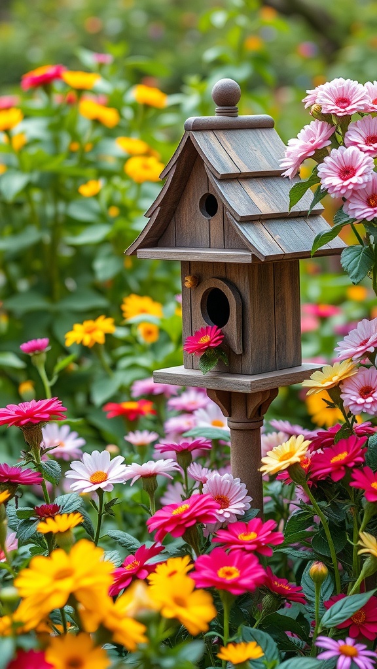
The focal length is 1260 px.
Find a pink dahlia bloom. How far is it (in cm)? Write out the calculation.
Location: (229, 571)
Opposite edges: (192, 571), (265, 574)
Size in the image = √((265 - 192)² + (574 - 571)²) = 73 px
Real size ≈ 8.0 cm
Distance from the camera = focal length × real size / size in the image = 1260 × 8.0 / 73 = 138.1 cm
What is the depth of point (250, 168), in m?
1.712
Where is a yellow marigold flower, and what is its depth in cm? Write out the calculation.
Location: (184, 603)
Opposite edges: (159, 583), (209, 621)
Size in the image = √((209 - 159)² + (621 - 583)²) = 63 px
Real size ≈ 6.3 cm
Distance from the camera = focal length × real size / size in the image = 1260 × 6.3 / 63 = 126.0 cm
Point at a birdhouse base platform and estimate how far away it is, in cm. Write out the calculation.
Location: (235, 379)
Opposite edges: (154, 380), (321, 368)
Size in the image = √((321 - 154)² + (380 - 368)²) = 167 px
Real size ≈ 22.6 cm
Distance from the camera = focal length × real size / size in the image = 1260 × 22.6 / 167 = 170.5 cm
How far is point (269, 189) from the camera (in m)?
1.717
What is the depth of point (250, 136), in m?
1.760
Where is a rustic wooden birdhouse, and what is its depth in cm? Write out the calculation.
Location: (237, 259)
Opposite edges: (220, 82), (260, 500)
Size in the image = √((260 - 220)² + (500 - 82)²) = 420 px
Real size ≈ 57.6 cm
Distance from the camera = focal length × real size / size in the image = 1260 × 57.6 / 420 = 172.8 cm
